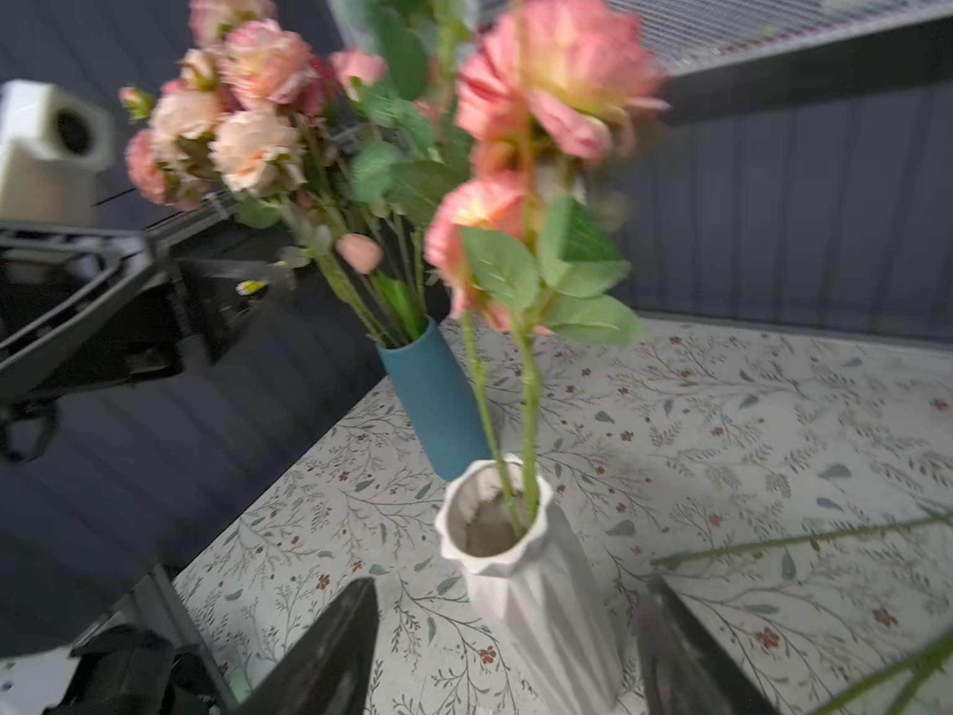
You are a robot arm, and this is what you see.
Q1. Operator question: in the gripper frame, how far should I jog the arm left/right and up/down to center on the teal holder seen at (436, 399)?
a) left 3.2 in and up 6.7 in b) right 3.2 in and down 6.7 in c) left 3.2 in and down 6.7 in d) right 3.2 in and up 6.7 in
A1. c

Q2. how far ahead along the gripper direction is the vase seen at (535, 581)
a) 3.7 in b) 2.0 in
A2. a

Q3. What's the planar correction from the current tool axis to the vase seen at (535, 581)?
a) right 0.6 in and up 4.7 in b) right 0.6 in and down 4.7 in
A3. b

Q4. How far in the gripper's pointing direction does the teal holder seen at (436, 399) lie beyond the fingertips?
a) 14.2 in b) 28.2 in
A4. a

